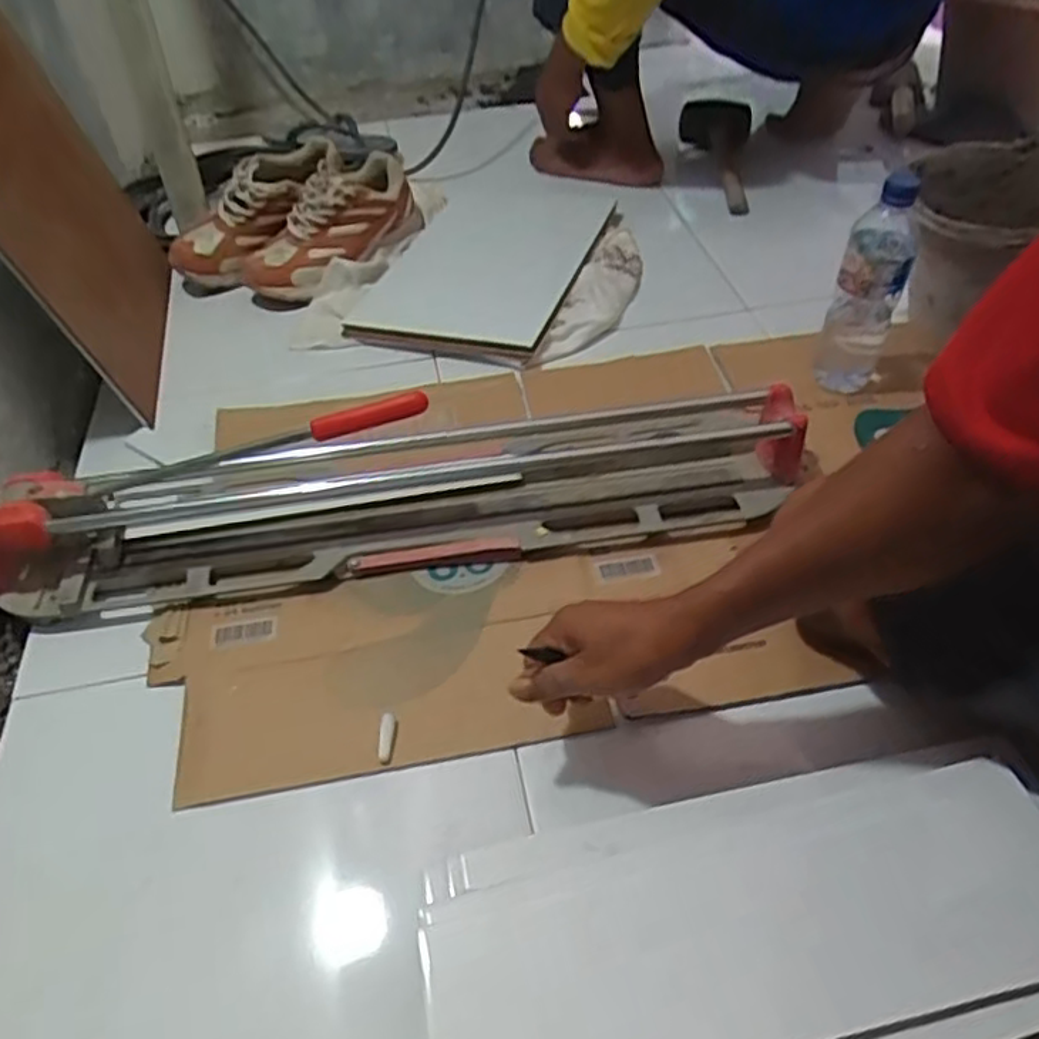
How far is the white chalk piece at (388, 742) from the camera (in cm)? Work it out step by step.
Endpoints: (388, 712), (384, 765)
True span ~ 4.1 cm
Apparent span = sqrt((388 - 384)**2 + (765 - 712)**2) = 53 px
Focal length ~ 810 px
Depth = focal length * true span / apparent span = 810 * 4.1 / 53 = 62.7 cm
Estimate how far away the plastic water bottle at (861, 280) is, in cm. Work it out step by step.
Endpoints: (906, 167), (838, 392)
True span ~ 24.2 cm
Apparent span = sqrt((906 - 838)**2 + (392 - 167)**2) = 235 px
Depth = focal length * true span / apparent span = 810 * 24.2 / 235 = 83.4 cm
